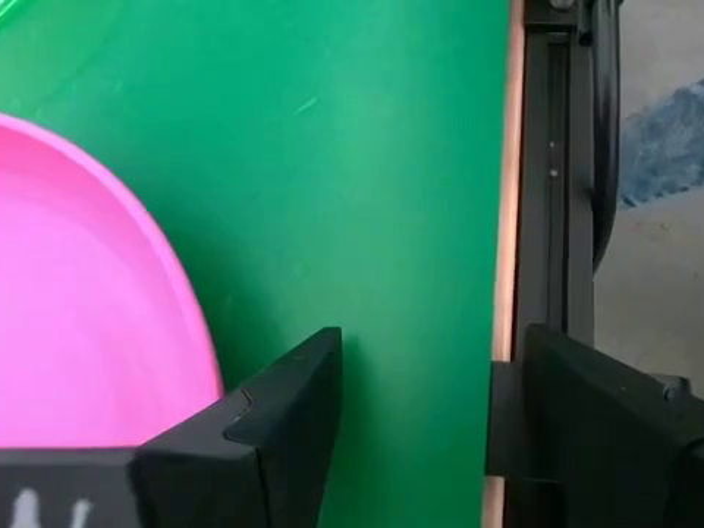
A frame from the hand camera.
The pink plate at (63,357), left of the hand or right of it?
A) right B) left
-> B
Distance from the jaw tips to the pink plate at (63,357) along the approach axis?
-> 0.2 inches
